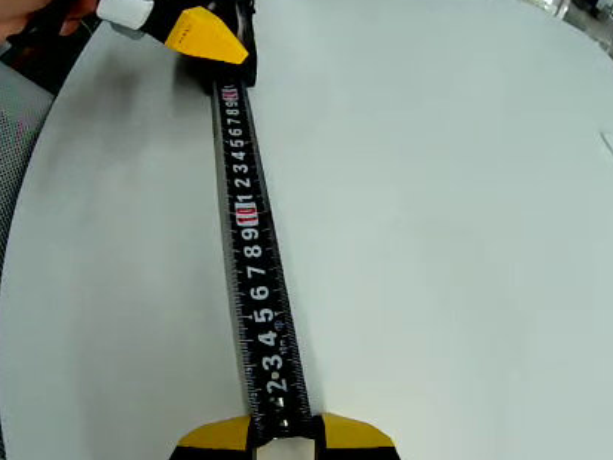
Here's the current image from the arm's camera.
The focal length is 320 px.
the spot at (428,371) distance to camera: 13 cm
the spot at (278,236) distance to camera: 16 cm
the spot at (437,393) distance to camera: 12 cm
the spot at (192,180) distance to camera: 17 cm
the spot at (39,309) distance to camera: 14 cm
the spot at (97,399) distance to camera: 12 cm
